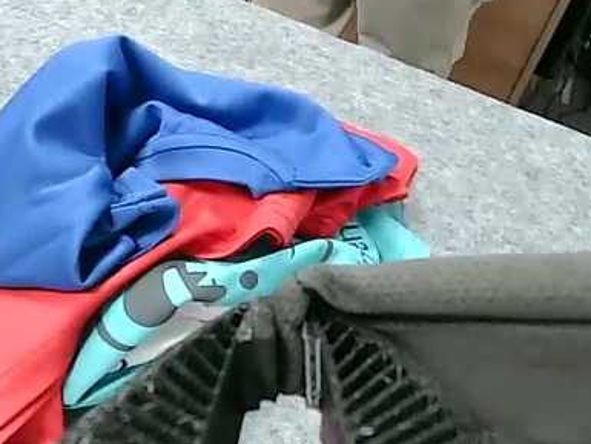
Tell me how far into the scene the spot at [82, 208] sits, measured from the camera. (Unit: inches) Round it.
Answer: about 12 in
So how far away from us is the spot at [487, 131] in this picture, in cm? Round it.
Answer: about 51 cm
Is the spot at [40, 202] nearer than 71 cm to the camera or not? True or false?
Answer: true
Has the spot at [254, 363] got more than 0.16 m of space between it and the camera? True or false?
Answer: false
